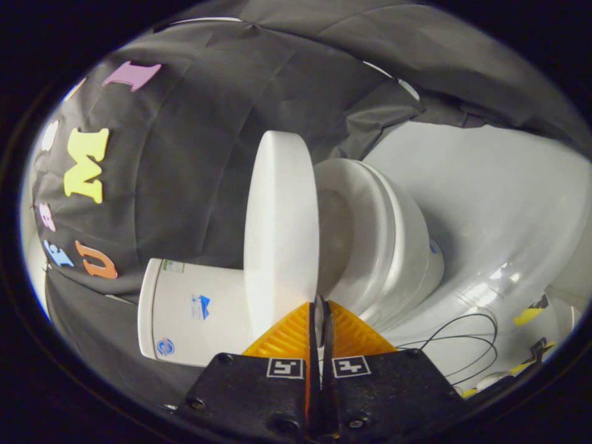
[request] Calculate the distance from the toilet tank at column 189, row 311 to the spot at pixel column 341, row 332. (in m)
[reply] Best guess: 0.464 metres.
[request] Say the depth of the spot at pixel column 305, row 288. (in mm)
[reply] That's 128 millimetres.
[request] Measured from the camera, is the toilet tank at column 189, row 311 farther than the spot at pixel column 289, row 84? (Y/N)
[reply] N
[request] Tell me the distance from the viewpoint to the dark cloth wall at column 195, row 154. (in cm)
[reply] Around 73.4 centimetres.
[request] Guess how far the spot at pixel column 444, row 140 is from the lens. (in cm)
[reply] Around 47.5 centimetres.
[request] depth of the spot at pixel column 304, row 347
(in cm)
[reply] 8.2 centimetres, roughly.
